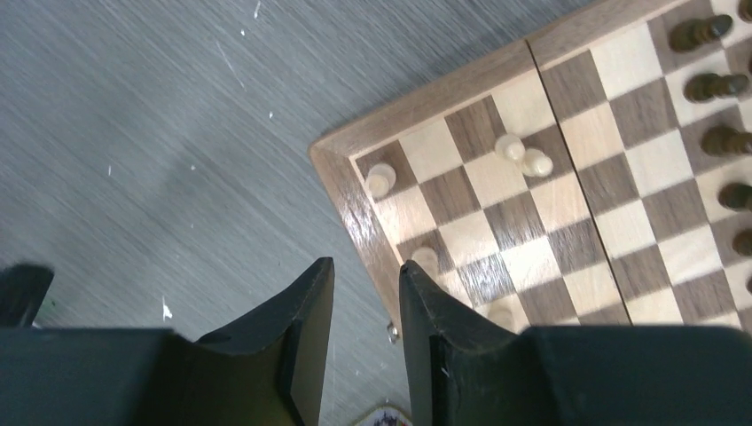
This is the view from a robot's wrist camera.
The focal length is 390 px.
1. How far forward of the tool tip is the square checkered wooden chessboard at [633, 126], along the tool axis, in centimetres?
9.6
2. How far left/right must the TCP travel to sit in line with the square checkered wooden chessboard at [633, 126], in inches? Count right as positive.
6.0
